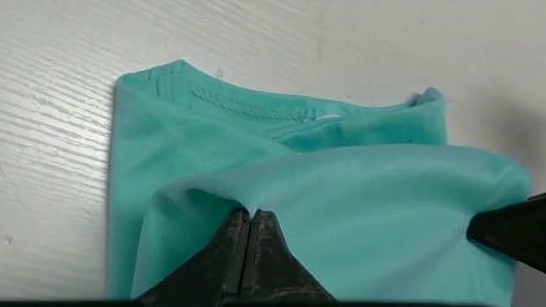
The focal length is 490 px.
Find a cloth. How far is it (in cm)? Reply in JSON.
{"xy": [371, 196], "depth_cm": 23.1}
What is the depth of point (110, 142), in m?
0.224
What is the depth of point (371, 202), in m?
0.232
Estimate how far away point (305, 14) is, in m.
0.279
